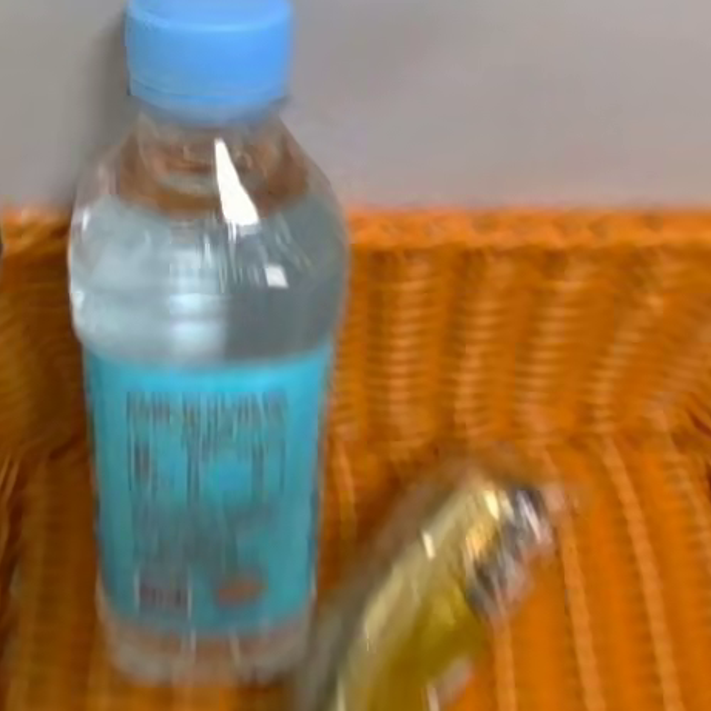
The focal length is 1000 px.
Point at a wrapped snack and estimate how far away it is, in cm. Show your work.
Pixel: (423, 611)
Edge pixels: (332, 594), (468, 670)
Size in pixels = sqrt((468 - 332)^2 + (670 - 594)^2) = 156 px
True size ≈ 4.3 cm
Distance = focal length * true size / size in pixels = 1000 * 4.3 / 156 = 27.6 cm
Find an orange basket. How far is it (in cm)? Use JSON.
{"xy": [639, 350], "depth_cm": 31.4}
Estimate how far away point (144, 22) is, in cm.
21.0
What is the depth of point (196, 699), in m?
0.283
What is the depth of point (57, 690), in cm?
28.3
